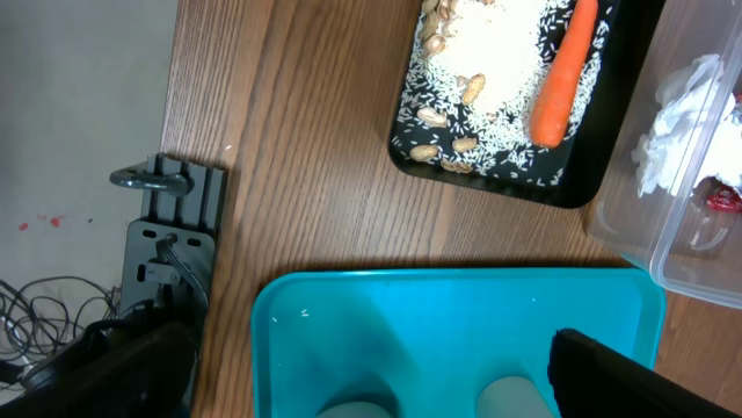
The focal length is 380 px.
**Question:** Before grasping the black tray at pixel (577, 160), does the gripper need to go left? Yes or no?
**Answer:** no

**Question:** How far is the black tray at pixel (577, 160) beyond where the jaws currently end, along the gripper axis?
**Answer:** 0.256 m

